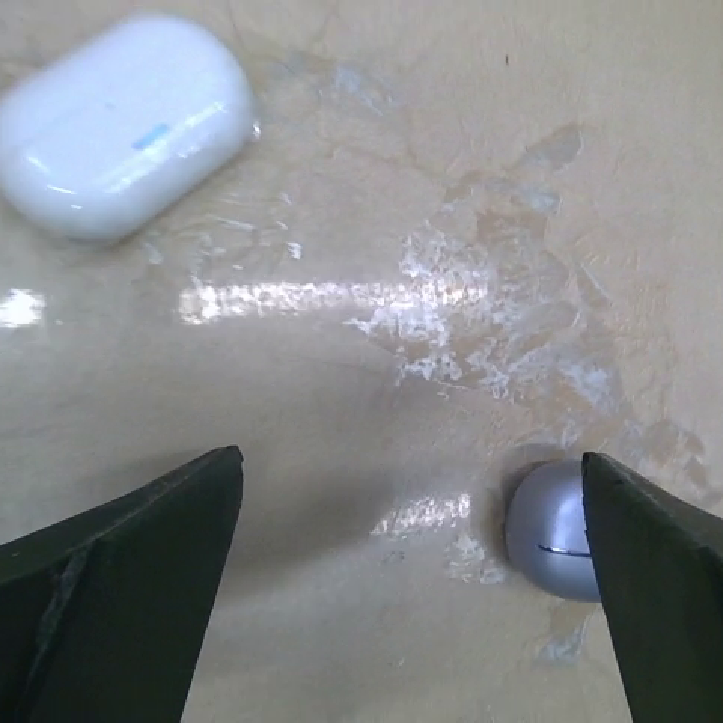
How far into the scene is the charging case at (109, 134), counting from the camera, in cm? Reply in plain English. The estimated depth of the charging case at (109, 134) from the camera is 13.9 centimeters.
